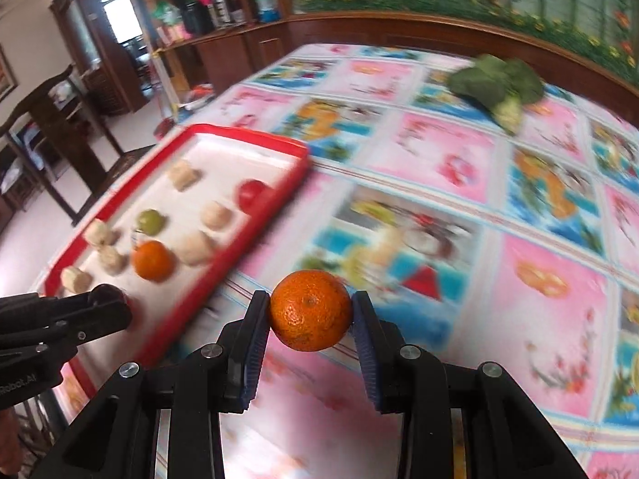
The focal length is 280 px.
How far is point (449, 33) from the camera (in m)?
0.811
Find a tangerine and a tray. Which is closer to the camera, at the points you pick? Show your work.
Tangerine: pixel (310, 310), depth ≈ 10.6 cm
Tray: pixel (263, 213), depth ≈ 22.2 cm
Comparison: 10.6 < 22.2
Answer: tangerine
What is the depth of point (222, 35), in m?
1.190
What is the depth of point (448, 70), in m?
0.366
